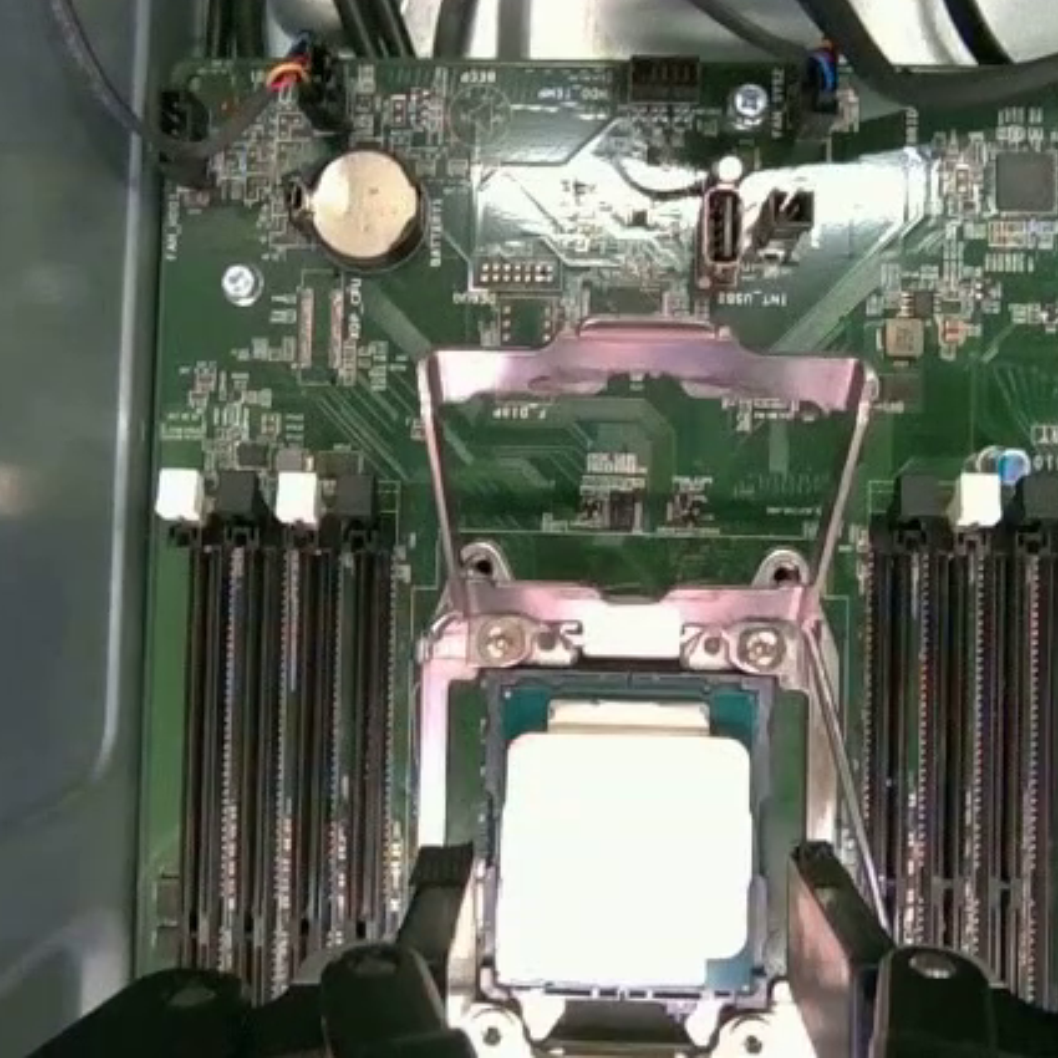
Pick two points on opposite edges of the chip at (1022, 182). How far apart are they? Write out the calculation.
True span ≈ 1.1 cm
Edges: (994, 182), (1056, 182)
Span in the image = 1056 − 994 = 62 px
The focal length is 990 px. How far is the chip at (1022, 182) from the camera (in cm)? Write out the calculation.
Depth = focal length × true span / span in the image = 990 × 1.1 / 62 = 17.6 cm
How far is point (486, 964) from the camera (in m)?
0.174
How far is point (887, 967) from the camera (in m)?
0.106
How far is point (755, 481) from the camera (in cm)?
18.2
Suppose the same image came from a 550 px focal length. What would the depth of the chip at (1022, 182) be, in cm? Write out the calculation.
Depth = focal length × true span / span in the image = 550 × 1.1 / 62 = 9.8 cm
